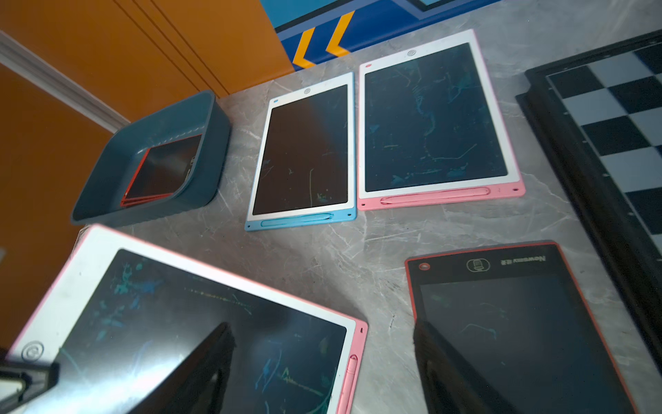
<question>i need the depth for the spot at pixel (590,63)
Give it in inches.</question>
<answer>around 9.9 in</answer>
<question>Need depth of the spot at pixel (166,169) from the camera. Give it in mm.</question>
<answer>around 538 mm</answer>
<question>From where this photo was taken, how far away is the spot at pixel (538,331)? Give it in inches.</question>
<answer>around 8.2 in</answer>
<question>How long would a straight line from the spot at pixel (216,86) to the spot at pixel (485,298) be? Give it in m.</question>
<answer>around 0.704 m</answer>
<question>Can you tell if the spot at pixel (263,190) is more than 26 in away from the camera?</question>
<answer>no</answer>
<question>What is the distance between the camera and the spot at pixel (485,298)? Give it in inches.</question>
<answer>around 9.1 in</answer>
